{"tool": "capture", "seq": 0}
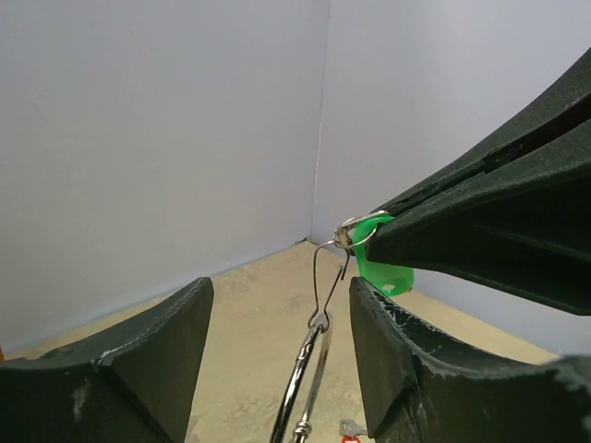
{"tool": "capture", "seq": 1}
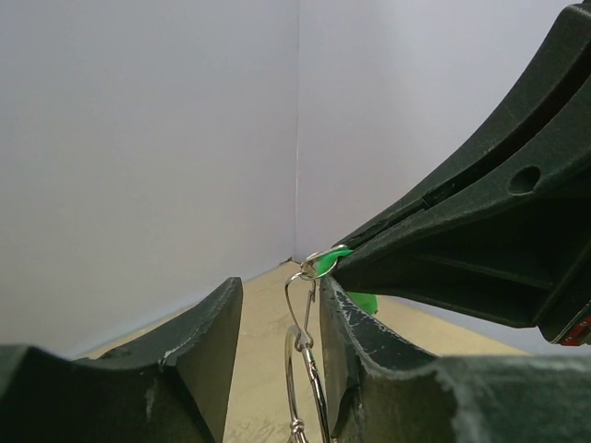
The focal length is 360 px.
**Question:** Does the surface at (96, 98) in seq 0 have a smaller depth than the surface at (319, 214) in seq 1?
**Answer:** yep

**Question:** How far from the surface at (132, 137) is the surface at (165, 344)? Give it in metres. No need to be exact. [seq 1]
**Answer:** approximately 0.60 metres

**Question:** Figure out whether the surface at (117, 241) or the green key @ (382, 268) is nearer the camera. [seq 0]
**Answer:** the green key @ (382, 268)

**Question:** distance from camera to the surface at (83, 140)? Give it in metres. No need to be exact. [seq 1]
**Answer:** approximately 0.55 metres

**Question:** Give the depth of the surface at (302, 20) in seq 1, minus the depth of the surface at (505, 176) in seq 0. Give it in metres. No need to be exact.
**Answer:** 0.71 metres

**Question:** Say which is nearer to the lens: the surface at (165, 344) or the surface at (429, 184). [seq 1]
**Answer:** the surface at (165, 344)

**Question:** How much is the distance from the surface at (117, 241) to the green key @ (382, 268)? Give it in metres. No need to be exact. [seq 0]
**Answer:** approximately 0.58 metres

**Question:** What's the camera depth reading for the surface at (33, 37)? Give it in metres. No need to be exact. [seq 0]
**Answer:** approximately 0.45 metres

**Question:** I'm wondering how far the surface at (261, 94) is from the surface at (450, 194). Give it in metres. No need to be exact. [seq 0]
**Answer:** approximately 0.67 metres

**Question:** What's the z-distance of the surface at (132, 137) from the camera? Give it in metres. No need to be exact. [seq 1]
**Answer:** approximately 0.60 metres

